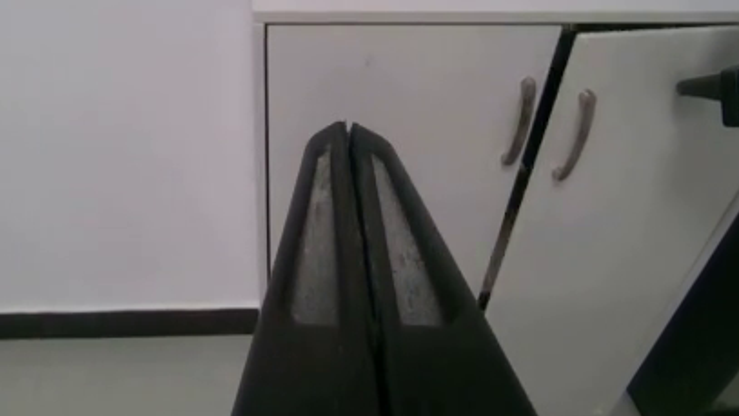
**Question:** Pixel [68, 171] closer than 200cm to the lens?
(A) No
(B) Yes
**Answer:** (B)

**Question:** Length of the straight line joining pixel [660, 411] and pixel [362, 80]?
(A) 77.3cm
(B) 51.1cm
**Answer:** (A)

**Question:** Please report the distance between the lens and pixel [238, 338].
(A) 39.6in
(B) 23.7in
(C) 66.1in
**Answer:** (A)

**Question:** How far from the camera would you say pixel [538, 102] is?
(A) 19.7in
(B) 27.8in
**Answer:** (A)

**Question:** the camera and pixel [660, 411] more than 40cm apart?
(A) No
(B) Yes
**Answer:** (B)

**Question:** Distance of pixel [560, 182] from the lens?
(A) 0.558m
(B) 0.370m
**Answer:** (A)

